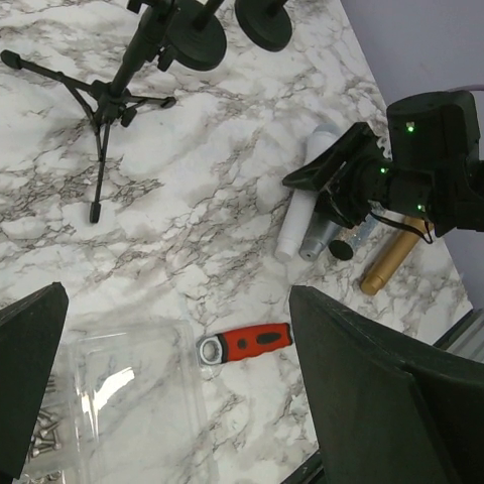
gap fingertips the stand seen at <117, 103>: 11.6 inches
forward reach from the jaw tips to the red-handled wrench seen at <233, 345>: 4.8 inches
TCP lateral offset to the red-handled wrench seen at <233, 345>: 1.9 inches right
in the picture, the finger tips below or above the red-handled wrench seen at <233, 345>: above
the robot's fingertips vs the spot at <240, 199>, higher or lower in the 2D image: lower
